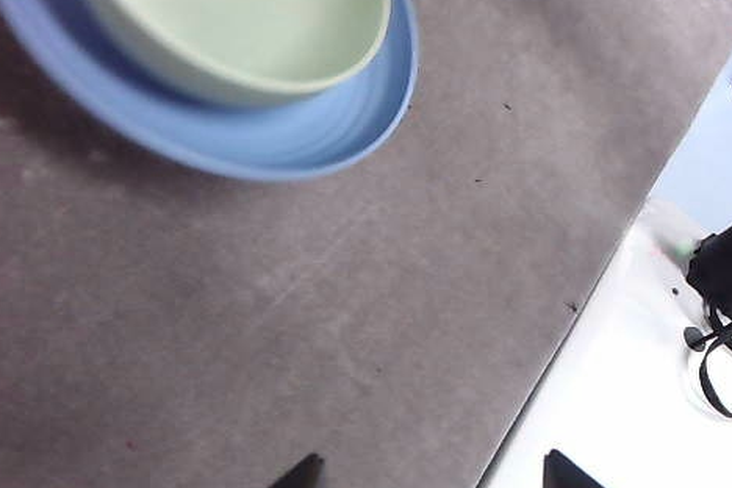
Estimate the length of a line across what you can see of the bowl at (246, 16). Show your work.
Physical span ≈ 16.1 cm
Edge pixels: (96, 16), (388, 16)
Span in pixels = 388 − 96 = 292 px
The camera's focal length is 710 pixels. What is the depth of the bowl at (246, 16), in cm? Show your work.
Depth = focal length × physical span / span in pixels = 710 × 16.1 / 292 = 39.1 cm
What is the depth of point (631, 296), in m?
0.498
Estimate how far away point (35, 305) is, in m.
0.318
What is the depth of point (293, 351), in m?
0.367
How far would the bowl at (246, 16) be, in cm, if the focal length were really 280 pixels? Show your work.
Depth = focal length × physical span / span in pixels = 280 × 16.1 / 292 = 15.4 cm
